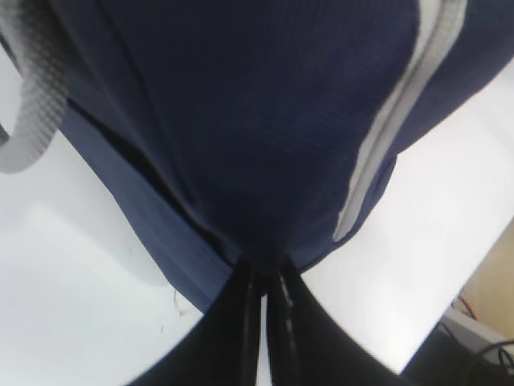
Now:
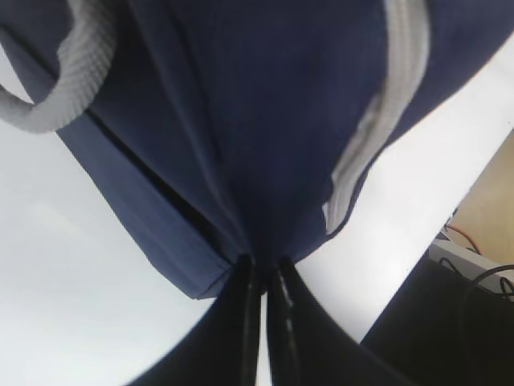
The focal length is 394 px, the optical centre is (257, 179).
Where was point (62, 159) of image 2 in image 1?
[71, 210]
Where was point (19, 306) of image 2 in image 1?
[8, 363]
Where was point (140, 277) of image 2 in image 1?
[137, 340]
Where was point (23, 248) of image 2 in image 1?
[20, 300]
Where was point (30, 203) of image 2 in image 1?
[33, 254]
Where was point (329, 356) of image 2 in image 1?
on the gripper
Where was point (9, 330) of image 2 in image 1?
out of view
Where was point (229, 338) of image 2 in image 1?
on the gripper
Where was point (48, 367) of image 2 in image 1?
out of view
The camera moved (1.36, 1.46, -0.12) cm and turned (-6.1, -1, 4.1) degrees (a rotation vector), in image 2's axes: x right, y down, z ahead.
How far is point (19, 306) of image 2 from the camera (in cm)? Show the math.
In image 1: (8, 363)
Lens distortion: small
With the camera's turn undone = (8, 363) rotated by (6.1, 1, -4.1) degrees = (40, 328)
Shift in y = 328 - 306 = 22 px
Pixels from centre = 328 - 179 = 149 px
Depth = (focal length * move down - pixels from centre * move ahead) / shift = (394 * 1.46 - 149 * (-0.12)) / 22 = (575.24 - (-17.88)) / 22 = 593.12 / 22 = 27.0 cm
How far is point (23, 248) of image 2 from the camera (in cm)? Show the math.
In image 1: (20, 300)
Lens distortion: small
With the camera's turn undone = (20, 300) rotated by (6.1, 1, -4.1) degrees = (43, 270)
Shift in y = 270 - 248 = 22 px
Pixels from centre = 270 - 179 = 91 px
Depth = (focal length * move down - pixels from centre * move ahead) / shift = (394 * 1.46 - 91 * (-0.12)) / 22 = (575.24 - (-10.92)) / 22 = 586.16 / 22 = 26.6 cm
